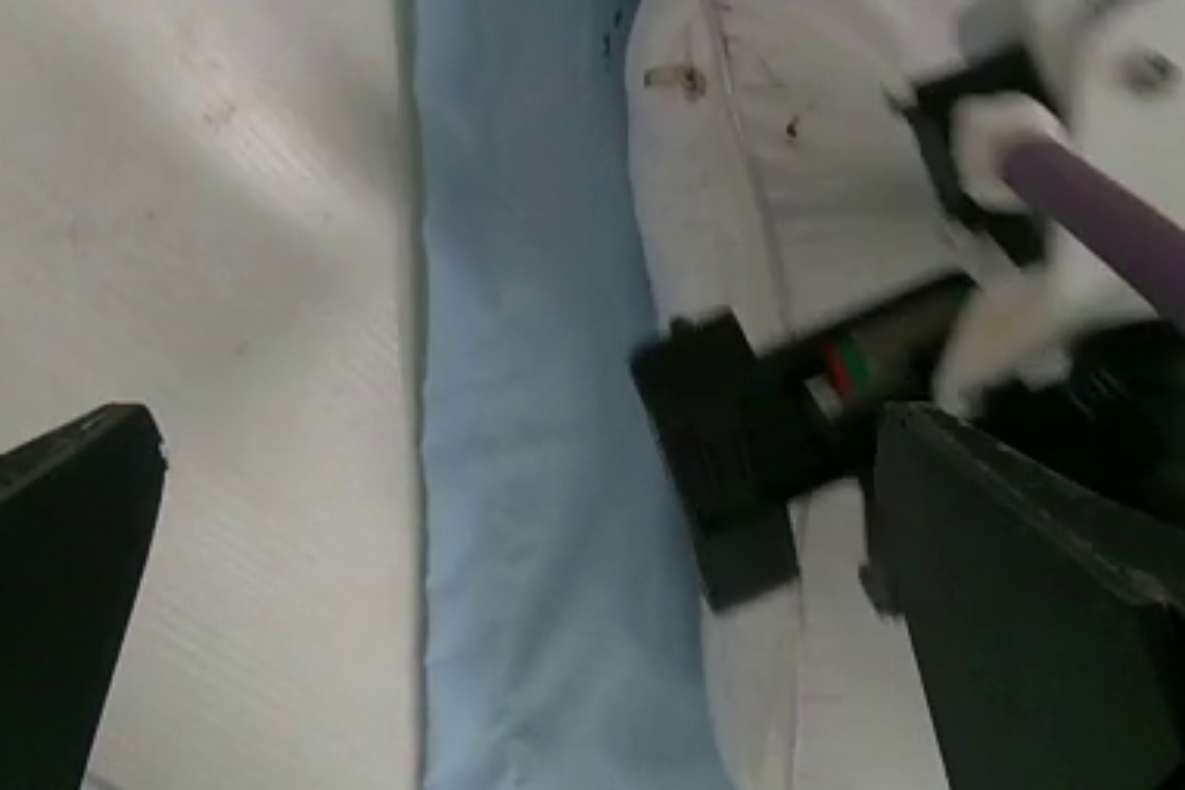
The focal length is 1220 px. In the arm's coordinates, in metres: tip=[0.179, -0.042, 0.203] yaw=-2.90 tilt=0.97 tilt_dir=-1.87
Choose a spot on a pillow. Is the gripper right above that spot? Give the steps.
Pillow: at (797, 157)
Spot straight below the gripper: (62, 298)
Error right in the image ≈ 0.159 m
Error up in the image ≈ 0.034 m
Image right, in the arm's axes = (cos(yaw), sin(yaw)) = (cos(-2.90), sin(-2.90)) = (-0.971, -0.239)
Image up, in the arm's axes = (-sin(yaw), cos(yaw)) = (0.239, -0.971)
Move = error right × image right + error up × image up = 0.159 × (-0.971, -0.239) + 0.034 × (0.239, -0.971) = (-0.146, -0.071) m
Target = tip + move = (0.179, -0.042) + (-0.146, -0.071) = (0.033, -0.113) m
Length of the move = √((-0.146)² + (-0.071)²) = 0.162 m
Lined up (within 0.02 m)? 0.162 ≥ 0.02, so no
